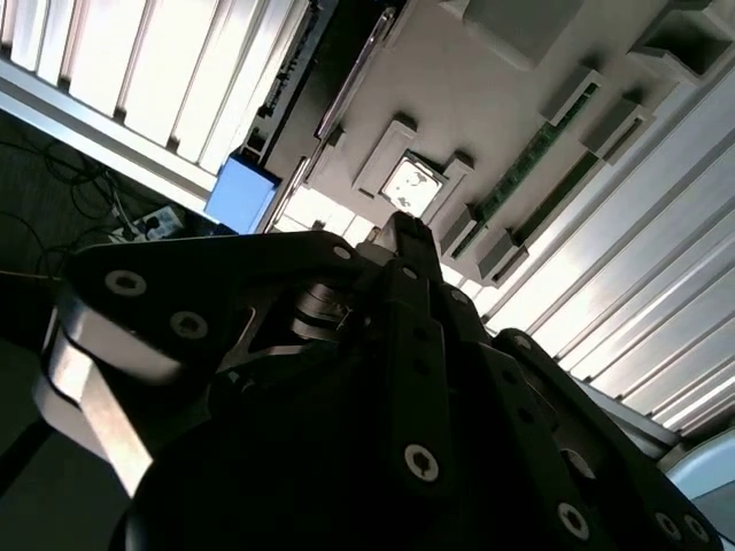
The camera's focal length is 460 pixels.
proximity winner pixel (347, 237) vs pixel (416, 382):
pixel (416, 382)
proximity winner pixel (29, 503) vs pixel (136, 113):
pixel (136, 113)
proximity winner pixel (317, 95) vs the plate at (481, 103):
pixel (317, 95)
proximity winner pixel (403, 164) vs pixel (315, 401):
pixel (315, 401)
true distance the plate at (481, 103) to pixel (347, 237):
13.5cm
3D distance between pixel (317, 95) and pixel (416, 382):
10.9cm
